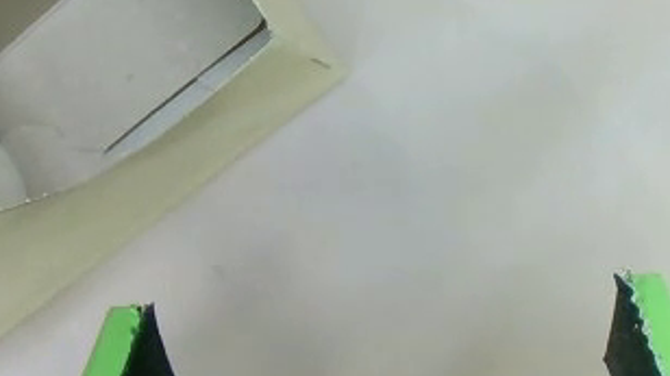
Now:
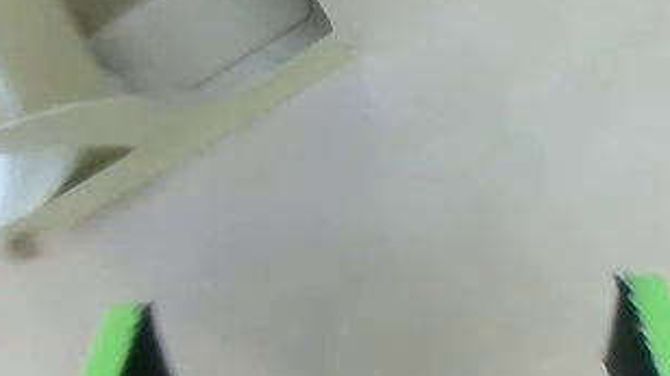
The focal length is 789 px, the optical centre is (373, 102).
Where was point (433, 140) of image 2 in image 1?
[476, 200]
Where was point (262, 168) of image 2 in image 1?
[214, 266]
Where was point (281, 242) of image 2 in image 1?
[255, 375]
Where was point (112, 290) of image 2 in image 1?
out of view
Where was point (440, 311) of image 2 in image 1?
out of view
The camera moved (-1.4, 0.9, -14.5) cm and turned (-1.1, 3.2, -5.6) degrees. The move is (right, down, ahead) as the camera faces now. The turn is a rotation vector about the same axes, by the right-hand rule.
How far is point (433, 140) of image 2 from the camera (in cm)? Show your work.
In image 1: (476, 200)
Lens distortion: small
Corrected for the turn = (476, 200) rotated by (1.1, -3.2, 5.6) degrees = (422, 192)
Disparity in y = 192 - 140 = 52 px
Pixels from centre = 192 - 102 = 90 px
Depth = (focal length * move down - pixels from centre * move ahead) / disparity = (789 * 0.9 - 90 * (-14.5)) / 52 = (710.1 - (-1305)) / 52 = 2015.1 / 52 = 38.8 cm
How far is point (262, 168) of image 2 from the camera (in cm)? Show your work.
In image 1: (214, 266)
Lens distortion: small
Corrected for the turn = (214, 266) rotated by (1.1, -3.2, 5.6) degrees = (154, 234)
Disparity in x = 154 - 262 = -108 px
Pixels from centre = 154 - 373 = -219 px
Depth = (focal length * move right - pixels from centre * move ahead) / disparity = (789 * (-1.4) - (-219) * (-14.5)) / (-108) = (-1104.6 - 3175.5) / (-108) = -4280.1 / (-108) = 39.6 cm
